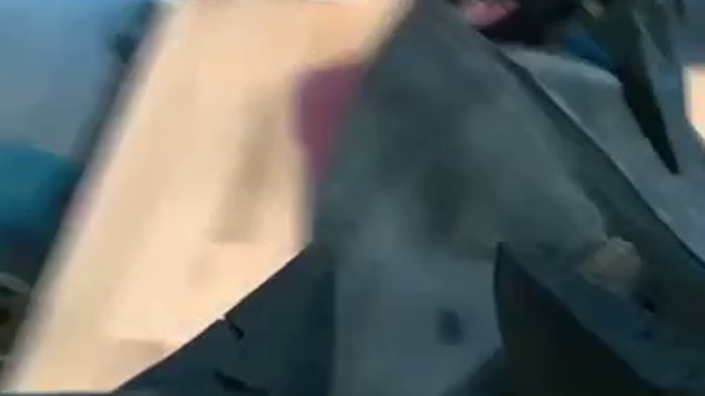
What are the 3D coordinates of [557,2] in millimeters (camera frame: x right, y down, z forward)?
(82, -78, 235)

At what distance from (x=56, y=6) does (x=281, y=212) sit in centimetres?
178.5

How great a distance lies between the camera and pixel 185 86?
1.606 ft

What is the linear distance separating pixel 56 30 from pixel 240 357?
2.01 metres

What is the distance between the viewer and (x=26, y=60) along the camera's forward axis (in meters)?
1.74

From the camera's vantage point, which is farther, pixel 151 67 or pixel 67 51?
pixel 67 51

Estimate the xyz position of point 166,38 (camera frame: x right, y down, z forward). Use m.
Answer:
(-0.161, -0.139, 0.521)

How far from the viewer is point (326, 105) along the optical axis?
458 millimetres

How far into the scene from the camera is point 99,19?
179.9 centimetres

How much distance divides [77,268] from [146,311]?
0.06 m

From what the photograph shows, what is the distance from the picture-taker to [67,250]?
42.1 cm

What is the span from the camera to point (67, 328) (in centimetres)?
39.1

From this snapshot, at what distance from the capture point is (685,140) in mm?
230

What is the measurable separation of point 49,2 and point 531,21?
1.99m

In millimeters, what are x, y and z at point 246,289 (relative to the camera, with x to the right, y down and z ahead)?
(-67, 57, 390)

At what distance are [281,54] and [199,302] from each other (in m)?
0.22

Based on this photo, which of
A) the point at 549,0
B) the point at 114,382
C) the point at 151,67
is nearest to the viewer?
the point at 549,0

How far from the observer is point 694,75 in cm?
43.3

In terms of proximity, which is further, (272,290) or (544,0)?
(544,0)

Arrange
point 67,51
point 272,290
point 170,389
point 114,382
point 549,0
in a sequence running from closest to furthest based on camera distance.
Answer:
point 170,389
point 272,290
point 549,0
point 114,382
point 67,51

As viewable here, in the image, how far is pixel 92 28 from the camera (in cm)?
178.2

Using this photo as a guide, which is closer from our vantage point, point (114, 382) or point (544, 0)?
point (544, 0)

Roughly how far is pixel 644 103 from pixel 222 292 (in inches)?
10.72
